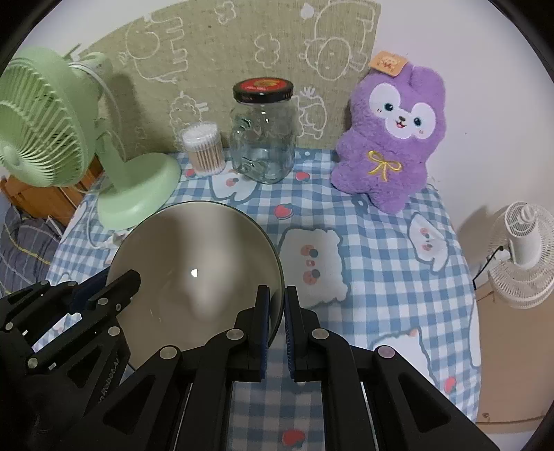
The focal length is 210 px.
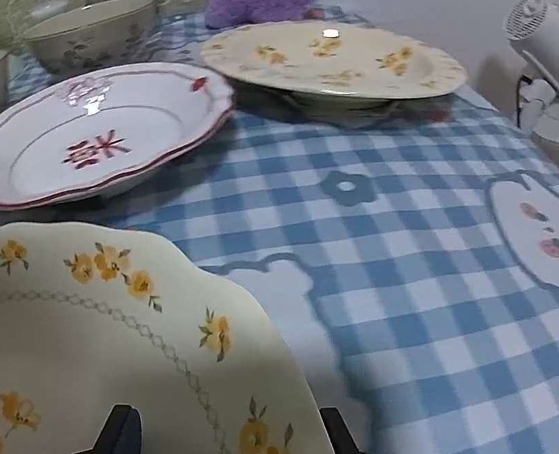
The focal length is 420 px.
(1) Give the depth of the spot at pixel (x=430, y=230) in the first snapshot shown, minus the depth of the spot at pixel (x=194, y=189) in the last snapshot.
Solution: 3.4 centimeters
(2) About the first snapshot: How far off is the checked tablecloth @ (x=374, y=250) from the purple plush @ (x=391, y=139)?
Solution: about 13.7 centimeters
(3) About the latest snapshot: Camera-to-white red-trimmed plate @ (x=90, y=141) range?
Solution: about 25.8 centimeters
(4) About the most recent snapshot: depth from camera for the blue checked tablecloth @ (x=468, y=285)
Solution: about 17.2 centimeters
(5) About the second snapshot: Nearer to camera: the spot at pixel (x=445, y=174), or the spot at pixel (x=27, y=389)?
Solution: the spot at pixel (x=27, y=389)
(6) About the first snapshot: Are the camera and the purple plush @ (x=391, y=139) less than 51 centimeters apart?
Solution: yes
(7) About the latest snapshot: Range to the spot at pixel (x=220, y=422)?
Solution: about 10.5 centimeters
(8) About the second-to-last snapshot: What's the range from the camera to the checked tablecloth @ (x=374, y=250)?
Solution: about 24.3 centimeters
